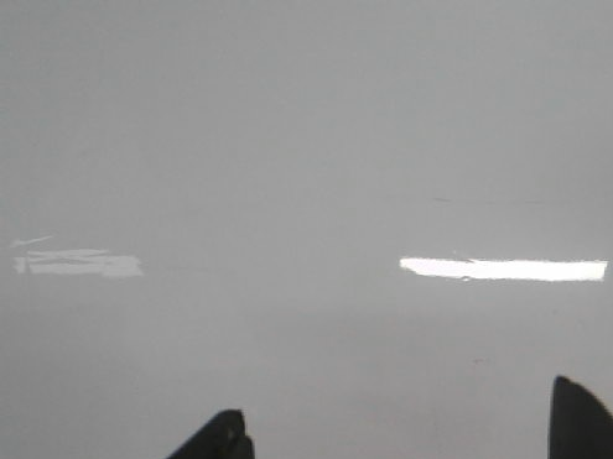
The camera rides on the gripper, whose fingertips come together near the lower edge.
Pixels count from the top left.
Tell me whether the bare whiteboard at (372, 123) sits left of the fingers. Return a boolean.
True
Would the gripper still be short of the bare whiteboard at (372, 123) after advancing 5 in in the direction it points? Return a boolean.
True
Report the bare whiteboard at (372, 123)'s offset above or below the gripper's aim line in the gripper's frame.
Up by 1.2 in
